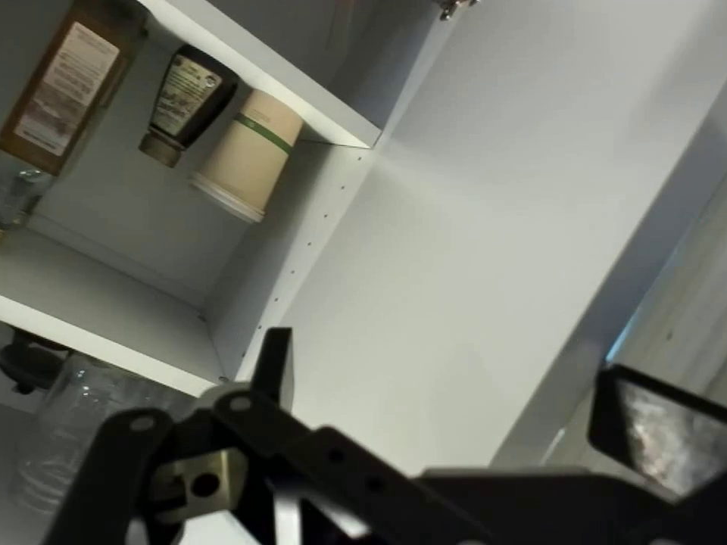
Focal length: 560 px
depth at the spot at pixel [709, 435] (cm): 9.8
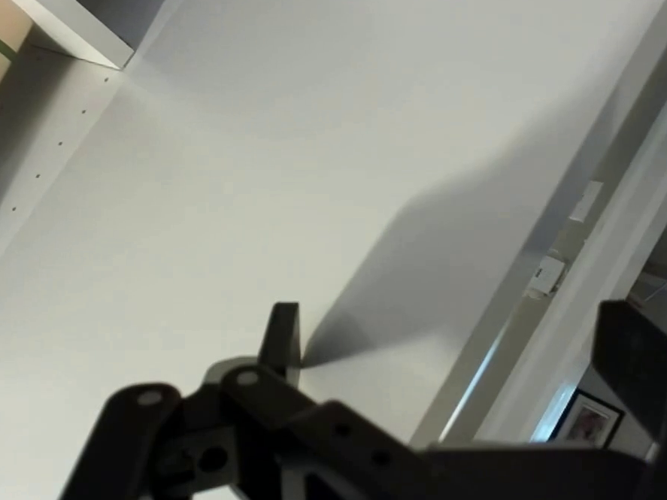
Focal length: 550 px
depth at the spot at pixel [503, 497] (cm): 8.3
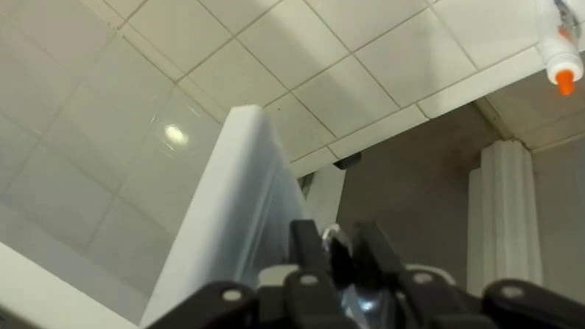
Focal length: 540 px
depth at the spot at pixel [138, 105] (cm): 75.5
